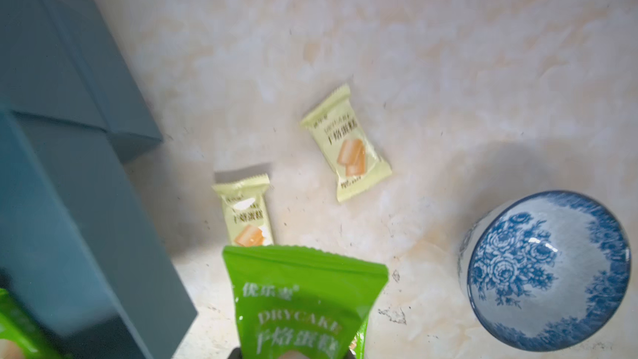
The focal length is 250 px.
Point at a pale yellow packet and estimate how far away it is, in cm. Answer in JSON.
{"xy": [360, 166], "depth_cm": 22.9}
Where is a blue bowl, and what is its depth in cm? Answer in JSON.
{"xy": [546, 250], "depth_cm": 21.4}
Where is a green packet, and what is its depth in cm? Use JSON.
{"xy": [7, 330], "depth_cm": 19.1}
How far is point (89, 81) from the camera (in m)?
0.175
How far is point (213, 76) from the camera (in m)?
0.241
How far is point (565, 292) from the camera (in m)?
0.208
